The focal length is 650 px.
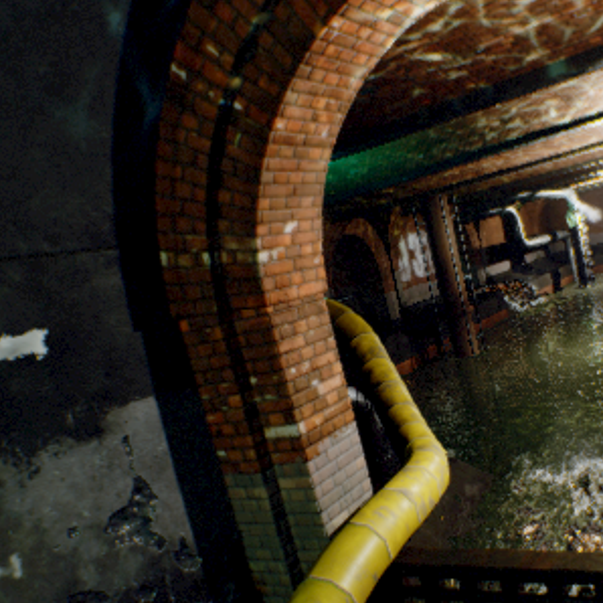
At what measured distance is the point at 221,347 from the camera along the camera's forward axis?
14.4 ft

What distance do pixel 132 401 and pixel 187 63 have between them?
2.05 m

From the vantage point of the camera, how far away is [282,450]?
445cm

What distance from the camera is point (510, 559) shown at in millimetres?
3876

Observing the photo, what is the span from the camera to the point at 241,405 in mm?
4391

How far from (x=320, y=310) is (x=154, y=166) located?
143 cm

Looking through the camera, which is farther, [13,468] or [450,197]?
[450,197]

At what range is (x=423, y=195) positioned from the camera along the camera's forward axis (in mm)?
19756

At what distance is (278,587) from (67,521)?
156 centimetres

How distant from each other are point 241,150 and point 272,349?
1246 mm

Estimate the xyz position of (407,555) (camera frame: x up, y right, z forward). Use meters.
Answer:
(-1.81, 0.76, 4.37)

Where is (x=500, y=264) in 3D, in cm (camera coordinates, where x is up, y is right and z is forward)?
(210, 1178, 3684)

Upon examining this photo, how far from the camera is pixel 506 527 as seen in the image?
565cm

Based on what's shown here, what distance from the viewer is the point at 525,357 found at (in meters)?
31.9

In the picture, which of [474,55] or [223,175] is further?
[474,55]

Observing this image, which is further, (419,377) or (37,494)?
(419,377)

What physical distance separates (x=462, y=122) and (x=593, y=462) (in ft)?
44.8

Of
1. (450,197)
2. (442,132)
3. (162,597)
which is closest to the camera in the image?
(162,597)

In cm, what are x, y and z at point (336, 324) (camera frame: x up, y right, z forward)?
(-33, 50, 831)

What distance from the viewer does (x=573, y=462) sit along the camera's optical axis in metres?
20.5

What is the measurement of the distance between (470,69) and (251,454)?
558cm

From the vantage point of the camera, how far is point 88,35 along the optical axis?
12.1 feet

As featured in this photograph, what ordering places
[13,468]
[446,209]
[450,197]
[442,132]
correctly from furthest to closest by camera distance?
[450,197], [446,209], [442,132], [13,468]
